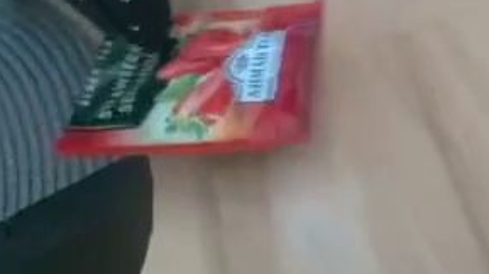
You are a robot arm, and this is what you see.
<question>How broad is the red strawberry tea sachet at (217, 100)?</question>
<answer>About 7.3 cm across.</answer>
